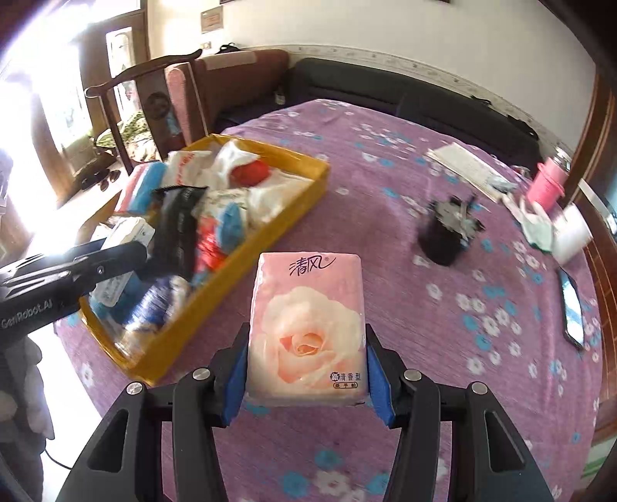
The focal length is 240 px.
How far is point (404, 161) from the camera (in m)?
0.392
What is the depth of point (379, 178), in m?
0.338
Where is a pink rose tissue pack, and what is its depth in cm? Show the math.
Pixel: (307, 328)
Endpoints: (250, 329), (365, 327)
Size in the image = sqrt((365 - 250)^2 + (329 - 327)^2) = 115 px
Actual size: about 5.2 cm
Distance = focal length * actual size / size in the image = 240 * 5.2 / 115 = 10.9 cm
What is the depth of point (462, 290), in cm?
22.7
